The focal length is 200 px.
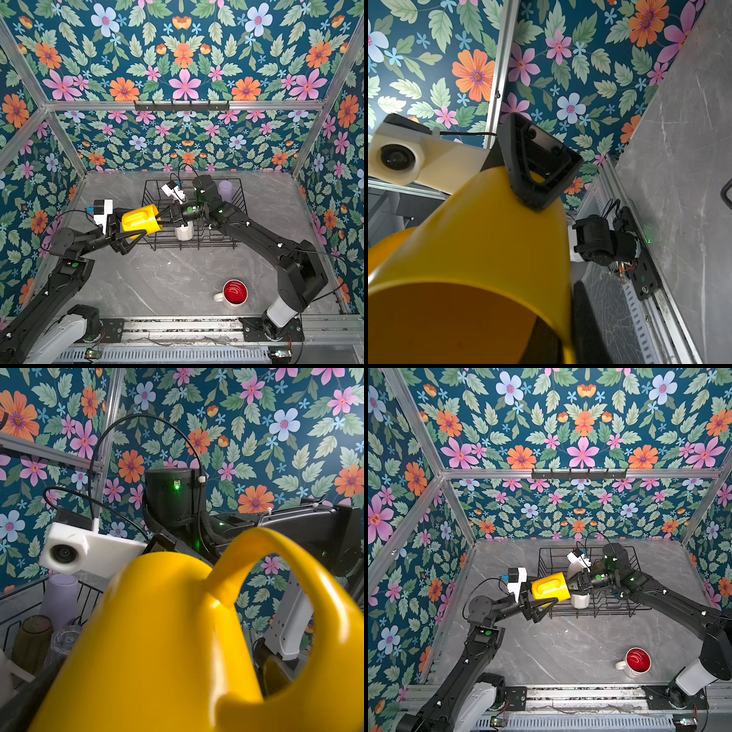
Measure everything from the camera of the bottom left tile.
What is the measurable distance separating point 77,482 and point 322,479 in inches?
33.53

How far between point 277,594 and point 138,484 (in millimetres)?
680

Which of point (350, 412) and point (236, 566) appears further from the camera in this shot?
point (350, 412)

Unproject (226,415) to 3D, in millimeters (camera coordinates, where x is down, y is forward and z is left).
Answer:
(-433, 715, -148)

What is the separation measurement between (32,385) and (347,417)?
0.89m

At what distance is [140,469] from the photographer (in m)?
0.82

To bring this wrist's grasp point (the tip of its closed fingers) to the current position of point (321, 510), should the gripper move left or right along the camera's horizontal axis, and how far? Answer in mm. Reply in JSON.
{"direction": "right", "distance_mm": 227}

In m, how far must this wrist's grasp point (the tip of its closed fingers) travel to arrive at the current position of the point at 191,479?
0.20

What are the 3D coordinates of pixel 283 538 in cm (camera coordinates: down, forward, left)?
(-0.3, 6.3, -3.0)

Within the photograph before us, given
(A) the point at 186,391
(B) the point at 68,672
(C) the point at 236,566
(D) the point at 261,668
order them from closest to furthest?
(B) the point at 68,672 → (C) the point at 236,566 → (D) the point at 261,668 → (A) the point at 186,391

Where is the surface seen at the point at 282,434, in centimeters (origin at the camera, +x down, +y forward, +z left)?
(-35.1, 68.8, -32.5)

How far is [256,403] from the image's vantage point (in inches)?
27.08

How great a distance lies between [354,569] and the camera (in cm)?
72.2

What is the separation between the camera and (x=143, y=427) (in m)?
0.79

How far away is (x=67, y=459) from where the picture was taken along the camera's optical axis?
2.117 ft

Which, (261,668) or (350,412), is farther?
(350,412)

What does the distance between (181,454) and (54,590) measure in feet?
2.00

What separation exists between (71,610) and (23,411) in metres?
0.49

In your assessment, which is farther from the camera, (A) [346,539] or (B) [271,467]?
(B) [271,467]

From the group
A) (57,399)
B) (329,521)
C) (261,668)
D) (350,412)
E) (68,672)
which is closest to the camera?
(68,672)

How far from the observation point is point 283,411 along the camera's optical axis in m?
0.68

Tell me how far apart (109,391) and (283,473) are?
0.70 m

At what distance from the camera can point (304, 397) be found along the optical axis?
2.156 feet

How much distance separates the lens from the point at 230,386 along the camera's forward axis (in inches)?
27.41

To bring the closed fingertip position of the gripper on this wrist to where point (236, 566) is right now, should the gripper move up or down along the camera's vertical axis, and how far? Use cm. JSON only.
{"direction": "up", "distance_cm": 4.6}

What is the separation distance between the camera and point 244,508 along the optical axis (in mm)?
757

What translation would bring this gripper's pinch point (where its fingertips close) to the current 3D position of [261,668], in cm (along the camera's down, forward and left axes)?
(20.4, 38.2, -18.8)
